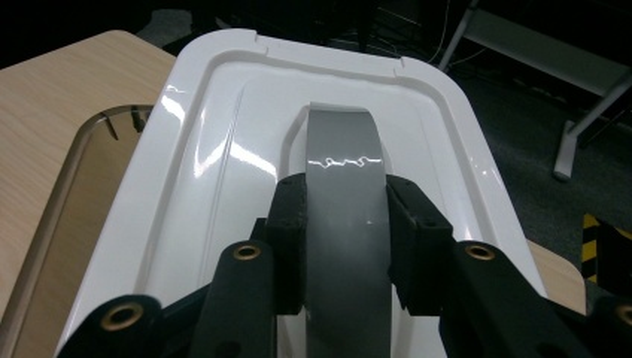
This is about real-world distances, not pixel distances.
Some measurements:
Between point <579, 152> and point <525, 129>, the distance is 28cm.
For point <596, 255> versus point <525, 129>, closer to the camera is point <596, 255>.
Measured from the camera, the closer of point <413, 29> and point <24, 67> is point <24, 67>.
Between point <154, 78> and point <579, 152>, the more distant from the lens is point <579, 152>.
